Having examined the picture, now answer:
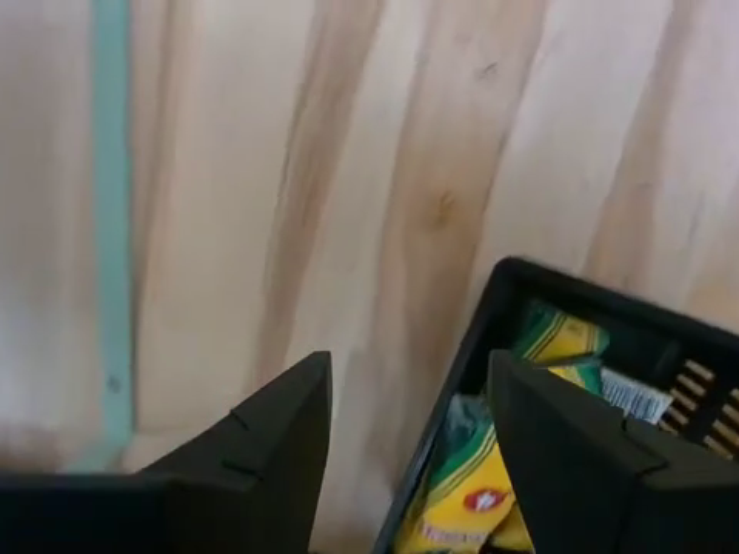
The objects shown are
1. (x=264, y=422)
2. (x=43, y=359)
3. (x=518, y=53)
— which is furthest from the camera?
(x=43, y=359)

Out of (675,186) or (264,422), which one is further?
(675,186)

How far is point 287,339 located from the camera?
0.743ft

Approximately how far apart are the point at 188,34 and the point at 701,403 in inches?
9.64

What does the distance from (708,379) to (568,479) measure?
151mm

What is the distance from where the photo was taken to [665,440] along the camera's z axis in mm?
66

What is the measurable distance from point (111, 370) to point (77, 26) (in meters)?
0.149

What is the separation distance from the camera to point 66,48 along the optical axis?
19.9 cm

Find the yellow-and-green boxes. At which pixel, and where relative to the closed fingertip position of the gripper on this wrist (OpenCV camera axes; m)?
[474, 491], offset (0.028, 0.056, 0.067)

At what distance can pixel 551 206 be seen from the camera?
204 mm

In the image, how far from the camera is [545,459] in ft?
0.263

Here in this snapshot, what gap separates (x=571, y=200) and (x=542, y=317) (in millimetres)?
51

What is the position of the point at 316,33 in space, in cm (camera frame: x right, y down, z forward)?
(-2.1, -9.5, 19.4)

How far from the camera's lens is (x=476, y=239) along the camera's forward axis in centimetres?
21.0

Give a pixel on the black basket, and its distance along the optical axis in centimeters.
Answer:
(733,403), 17.7 centimeters

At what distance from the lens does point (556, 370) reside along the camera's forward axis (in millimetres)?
173

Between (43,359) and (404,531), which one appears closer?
(404,531)

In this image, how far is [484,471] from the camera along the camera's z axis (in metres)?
0.171

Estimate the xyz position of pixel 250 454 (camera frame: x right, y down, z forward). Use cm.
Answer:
(-1.5, 2.2, 6.1)
